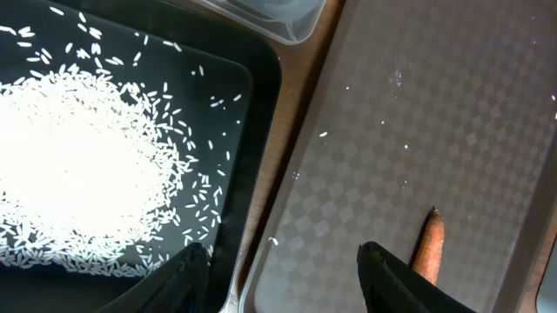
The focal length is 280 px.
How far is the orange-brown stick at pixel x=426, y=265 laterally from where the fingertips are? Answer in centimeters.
Right: 13.1 centimeters.
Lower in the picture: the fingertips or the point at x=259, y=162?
The fingertips.
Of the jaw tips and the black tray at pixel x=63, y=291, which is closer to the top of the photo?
The jaw tips.
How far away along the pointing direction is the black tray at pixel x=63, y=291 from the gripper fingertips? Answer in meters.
About 0.050 meters.
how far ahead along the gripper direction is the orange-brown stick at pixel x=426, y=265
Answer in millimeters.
About 112 millimeters.
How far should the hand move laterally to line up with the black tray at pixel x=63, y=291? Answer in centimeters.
Left: 13.7 centimeters.
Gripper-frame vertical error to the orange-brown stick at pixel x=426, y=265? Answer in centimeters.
Down: 12.6 centimeters.
